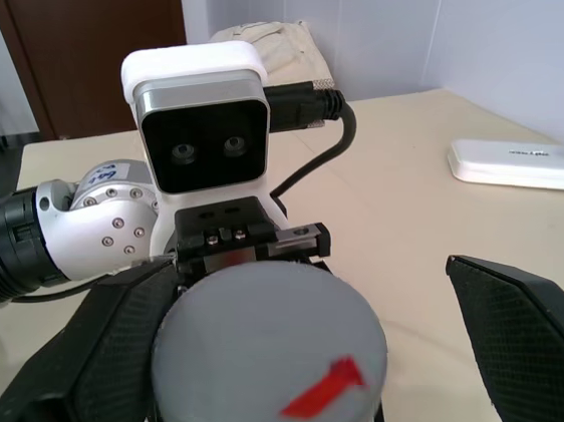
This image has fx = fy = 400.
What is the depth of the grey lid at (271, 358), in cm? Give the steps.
Physical size ≈ 4.6 cm
Endpoints: (153, 358), (385, 358)
Size in pixels = 385 - 153 = 232 px
Depth = focal length × physical size / size in pixels = 400 × 4.6 / 232 = 7.9 cm
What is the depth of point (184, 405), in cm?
7.0
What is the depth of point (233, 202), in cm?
15.7
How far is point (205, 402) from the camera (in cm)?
7.0
